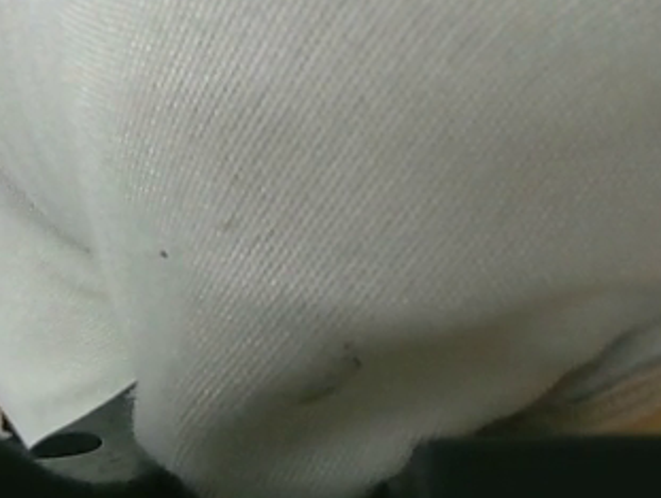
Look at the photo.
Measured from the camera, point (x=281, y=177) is 64 millimetres away.
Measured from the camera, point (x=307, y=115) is 62 millimetres away.
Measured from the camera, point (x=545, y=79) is 60 millimetres away.
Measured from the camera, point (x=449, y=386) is 72 millimetres away.
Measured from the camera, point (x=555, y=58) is 60 millimetres away.
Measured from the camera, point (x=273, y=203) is 65 millimetres away.
